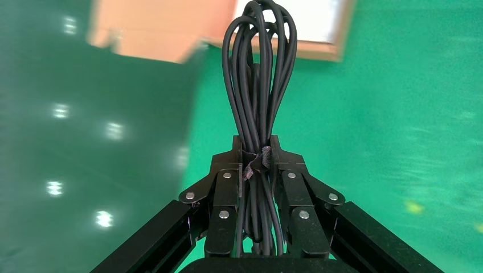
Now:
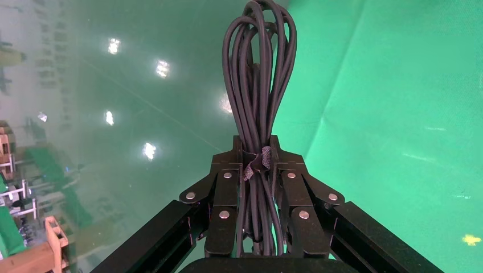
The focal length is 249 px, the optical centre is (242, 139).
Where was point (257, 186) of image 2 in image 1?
moved
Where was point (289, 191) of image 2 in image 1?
on the gripper
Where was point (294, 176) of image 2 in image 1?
on the gripper
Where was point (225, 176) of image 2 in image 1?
on the gripper
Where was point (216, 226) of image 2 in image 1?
on the gripper
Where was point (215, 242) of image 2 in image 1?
on the gripper
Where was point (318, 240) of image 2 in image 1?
on the gripper
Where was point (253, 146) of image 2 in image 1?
on the gripper
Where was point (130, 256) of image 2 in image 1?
on the gripper
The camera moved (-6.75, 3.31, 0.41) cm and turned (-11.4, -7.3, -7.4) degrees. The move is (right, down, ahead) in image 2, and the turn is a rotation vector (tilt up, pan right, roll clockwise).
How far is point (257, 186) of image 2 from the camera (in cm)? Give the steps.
In image 1: it moved, so can't triangulate
Depth: about 15.0 cm
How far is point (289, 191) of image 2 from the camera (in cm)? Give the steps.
In image 1: it moves with the camera, so can't triangulate
Depth: about 10.9 cm
